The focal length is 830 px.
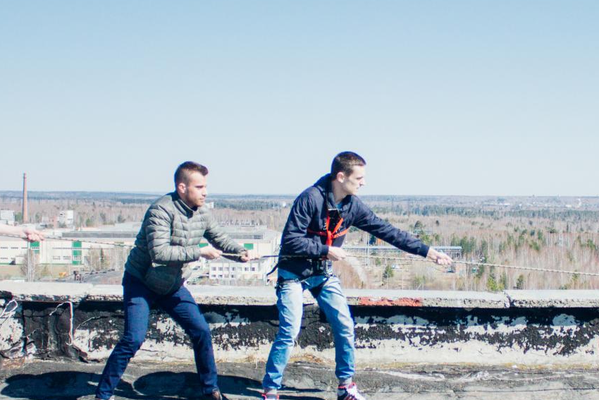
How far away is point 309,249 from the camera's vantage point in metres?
5.06

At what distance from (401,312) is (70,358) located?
240 cm

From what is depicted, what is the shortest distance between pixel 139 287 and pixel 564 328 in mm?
3093

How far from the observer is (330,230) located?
5.24 meters

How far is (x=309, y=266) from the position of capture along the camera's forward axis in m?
5.18

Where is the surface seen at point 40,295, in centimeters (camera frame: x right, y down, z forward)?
(-180, 68, 616)

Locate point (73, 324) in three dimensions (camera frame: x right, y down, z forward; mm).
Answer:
(-1586, 902, 6178)

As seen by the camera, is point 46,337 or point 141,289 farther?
point 46,337

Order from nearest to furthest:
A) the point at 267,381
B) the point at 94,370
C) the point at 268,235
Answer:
the point at 267,381 < the point at 94,370 < the point at 268,235

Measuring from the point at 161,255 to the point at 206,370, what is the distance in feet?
2.71

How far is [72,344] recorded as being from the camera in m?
6.19

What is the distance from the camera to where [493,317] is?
6055 millimetres

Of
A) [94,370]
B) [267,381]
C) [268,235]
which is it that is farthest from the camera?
[268,235]

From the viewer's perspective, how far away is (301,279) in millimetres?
5201

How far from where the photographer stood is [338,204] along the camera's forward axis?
5299 mm

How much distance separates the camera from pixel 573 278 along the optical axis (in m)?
56.4

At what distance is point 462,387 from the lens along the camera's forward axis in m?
5.60

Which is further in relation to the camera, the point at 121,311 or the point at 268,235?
the point at 268,235

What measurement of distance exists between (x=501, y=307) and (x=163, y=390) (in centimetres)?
245

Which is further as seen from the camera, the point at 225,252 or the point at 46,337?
the point at 46,337

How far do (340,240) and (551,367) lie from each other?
6.59 ft

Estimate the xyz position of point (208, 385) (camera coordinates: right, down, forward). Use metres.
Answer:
(-0.56, 1.17, 5.30)

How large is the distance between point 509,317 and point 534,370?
43cm
